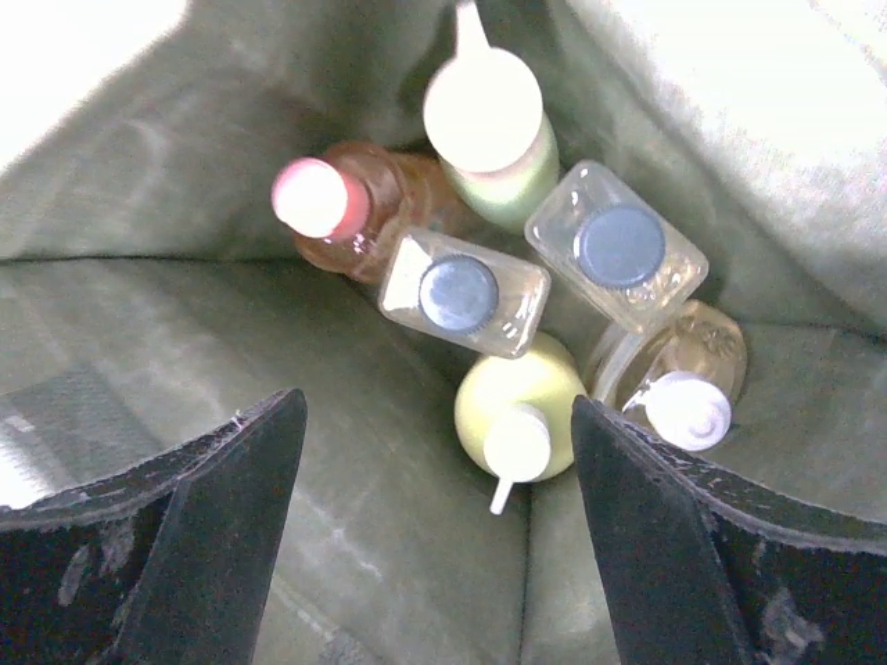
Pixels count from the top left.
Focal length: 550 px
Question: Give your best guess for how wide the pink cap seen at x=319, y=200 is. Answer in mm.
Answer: 38mm.

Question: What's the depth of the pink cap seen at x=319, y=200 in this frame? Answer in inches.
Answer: 8.3in.

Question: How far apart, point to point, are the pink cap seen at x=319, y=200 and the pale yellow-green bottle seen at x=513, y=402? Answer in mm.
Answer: 140mm.

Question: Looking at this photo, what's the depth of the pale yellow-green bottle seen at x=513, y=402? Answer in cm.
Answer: 28.1cm.

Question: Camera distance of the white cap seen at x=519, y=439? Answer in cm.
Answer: 24.7cm.

